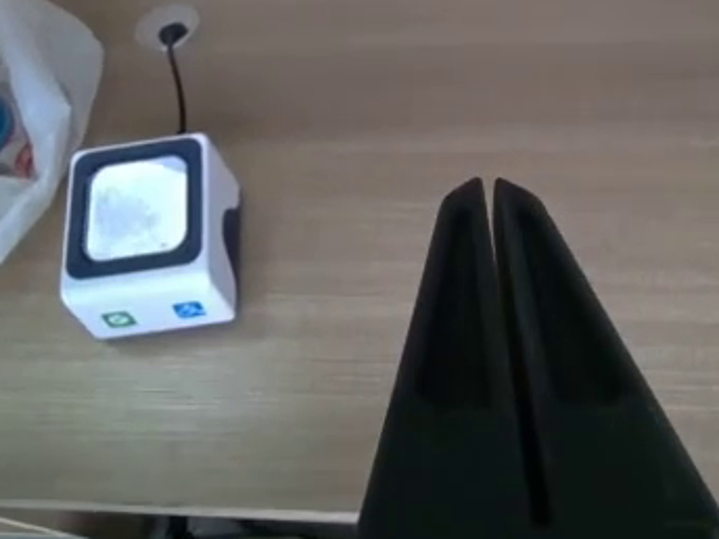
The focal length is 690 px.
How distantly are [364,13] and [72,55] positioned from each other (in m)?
0.242

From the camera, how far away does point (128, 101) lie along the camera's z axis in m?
0.564

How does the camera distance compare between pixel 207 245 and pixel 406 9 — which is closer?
pixel 207 245

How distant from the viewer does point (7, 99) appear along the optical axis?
1.761 ft

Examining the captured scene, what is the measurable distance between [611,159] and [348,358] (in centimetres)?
23.7

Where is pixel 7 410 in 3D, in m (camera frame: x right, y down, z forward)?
(-0.217, 0.087, 0.451)

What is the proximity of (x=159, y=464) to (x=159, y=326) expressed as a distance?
8.7cm

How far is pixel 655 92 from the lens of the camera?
19.62 inches

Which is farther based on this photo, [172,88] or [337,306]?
[172,88]

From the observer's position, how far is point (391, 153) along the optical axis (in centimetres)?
50.4

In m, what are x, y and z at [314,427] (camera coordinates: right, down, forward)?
(-0.025, 0.094, 0.417)

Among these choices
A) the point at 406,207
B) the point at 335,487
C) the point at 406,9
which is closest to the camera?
the point at 335,487

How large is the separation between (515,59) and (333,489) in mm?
352

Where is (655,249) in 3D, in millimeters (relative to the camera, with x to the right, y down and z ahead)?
(199, -13, 439)

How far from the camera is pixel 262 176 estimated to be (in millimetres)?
510

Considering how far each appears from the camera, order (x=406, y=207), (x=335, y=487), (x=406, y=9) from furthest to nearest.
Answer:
(x=406, y=9)
(x=406, y=207)
(x=335, y=487)

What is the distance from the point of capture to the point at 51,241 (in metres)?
0.507

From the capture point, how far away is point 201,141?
453 mm

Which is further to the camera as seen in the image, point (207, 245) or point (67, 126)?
point (67, 126)

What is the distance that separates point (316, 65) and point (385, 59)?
57 millimetres

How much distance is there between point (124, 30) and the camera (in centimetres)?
60.6

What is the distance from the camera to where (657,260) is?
43.6 cm

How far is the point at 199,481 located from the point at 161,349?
3.53 inches
